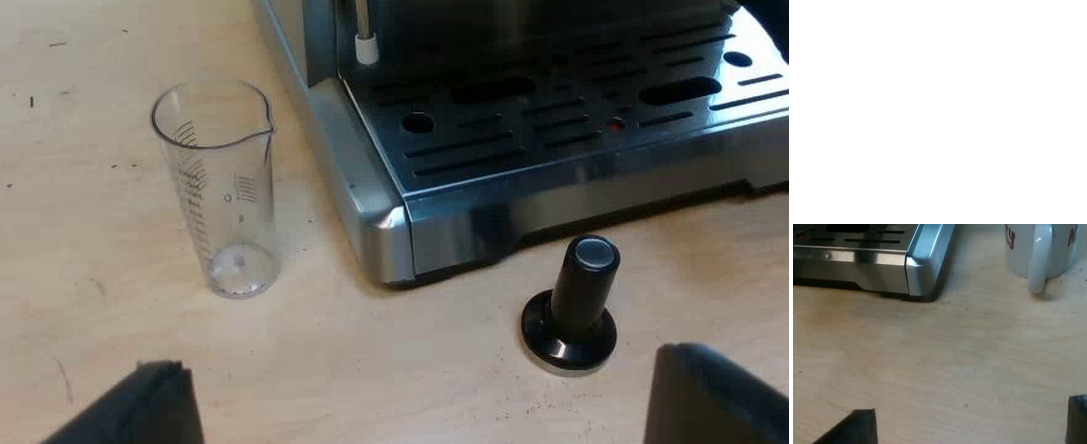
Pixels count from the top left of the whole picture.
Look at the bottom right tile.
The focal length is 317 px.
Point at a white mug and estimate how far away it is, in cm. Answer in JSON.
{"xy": [1043, 247], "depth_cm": 29.4}
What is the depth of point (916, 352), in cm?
33.5
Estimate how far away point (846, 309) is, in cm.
38.0
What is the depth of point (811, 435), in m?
0.299
